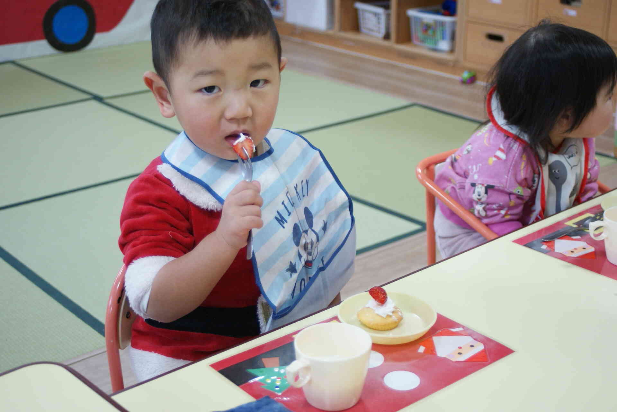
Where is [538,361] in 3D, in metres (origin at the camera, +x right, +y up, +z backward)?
(0.23, -0.15, -0.70)

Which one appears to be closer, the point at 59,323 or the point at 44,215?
the point at 59,323

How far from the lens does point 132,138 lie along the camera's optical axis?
9.72ft

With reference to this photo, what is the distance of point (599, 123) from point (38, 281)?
55.9 inches

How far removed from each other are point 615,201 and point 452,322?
461 millimetres

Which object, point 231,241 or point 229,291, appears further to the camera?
point 229,291

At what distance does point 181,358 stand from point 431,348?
39 cm

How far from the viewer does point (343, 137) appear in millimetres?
2961

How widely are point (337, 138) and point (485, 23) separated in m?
1.26

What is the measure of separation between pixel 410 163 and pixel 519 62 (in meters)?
1.41

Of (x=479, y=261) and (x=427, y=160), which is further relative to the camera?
(x=427, y=160)

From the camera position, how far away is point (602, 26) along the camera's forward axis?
3.17m

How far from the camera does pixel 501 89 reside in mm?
1313

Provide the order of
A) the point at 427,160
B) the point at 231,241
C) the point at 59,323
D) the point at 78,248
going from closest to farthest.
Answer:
the point at 231,241, the point at 427,160, the point at 59,323, the point at 78,248

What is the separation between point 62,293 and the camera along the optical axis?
6.01 feet

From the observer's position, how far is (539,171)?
1.31 meters

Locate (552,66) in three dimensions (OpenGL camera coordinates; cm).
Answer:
(43, 24, -125)

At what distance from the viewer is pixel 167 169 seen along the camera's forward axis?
37.4 inches

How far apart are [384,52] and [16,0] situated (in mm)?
2231

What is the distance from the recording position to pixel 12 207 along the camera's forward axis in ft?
7.66

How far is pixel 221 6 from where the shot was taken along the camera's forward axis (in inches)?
34.6

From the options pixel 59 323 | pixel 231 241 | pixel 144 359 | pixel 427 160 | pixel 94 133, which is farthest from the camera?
pixel 94 133

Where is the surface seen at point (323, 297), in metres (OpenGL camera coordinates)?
(0.02, -0.14, -1.06)
